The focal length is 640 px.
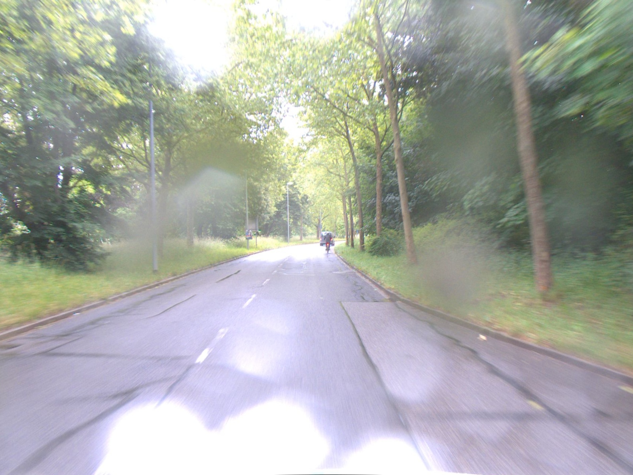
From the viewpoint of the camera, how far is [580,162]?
13.8 metres

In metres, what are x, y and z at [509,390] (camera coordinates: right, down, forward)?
(1.99, 1.50, 6.55)

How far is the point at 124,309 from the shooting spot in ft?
48.3

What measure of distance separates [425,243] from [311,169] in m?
37.8

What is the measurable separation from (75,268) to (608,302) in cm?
1801

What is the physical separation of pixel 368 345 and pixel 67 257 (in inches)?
632

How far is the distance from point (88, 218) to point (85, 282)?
4.95 m

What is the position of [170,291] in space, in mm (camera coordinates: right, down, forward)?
(-4394, 1567, 19320)

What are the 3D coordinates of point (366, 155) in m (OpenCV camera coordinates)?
(3.48, -5.46, 44.77)

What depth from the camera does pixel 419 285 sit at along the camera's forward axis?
1496 centimetres

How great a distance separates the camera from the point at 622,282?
439 inches

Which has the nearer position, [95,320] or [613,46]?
[613,46]

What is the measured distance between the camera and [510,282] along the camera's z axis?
45.6 ft

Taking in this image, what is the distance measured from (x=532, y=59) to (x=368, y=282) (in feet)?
52.8

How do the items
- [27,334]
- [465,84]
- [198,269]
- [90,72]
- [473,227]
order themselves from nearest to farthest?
[27,334], [90,72], [465,84], [473,227], [198,269]

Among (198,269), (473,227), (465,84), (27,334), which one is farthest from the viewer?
(198,269)

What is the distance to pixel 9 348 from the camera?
32.6 feet

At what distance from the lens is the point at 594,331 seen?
799 centimetres

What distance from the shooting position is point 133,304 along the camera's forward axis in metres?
15.7

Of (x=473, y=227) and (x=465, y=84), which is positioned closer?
(x=465, y=84)

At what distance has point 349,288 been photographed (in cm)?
1938

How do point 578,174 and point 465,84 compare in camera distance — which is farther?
point 465,84

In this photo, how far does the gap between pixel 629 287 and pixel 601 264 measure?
7.99 ft
